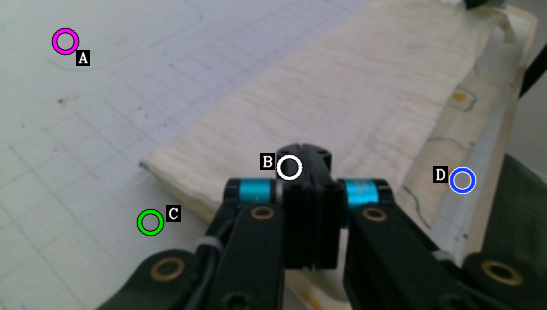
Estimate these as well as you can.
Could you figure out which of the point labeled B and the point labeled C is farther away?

the point labeled C

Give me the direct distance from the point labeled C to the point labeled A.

~7.4 inches

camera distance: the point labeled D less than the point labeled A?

yes

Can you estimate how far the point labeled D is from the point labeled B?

~6.3 inches

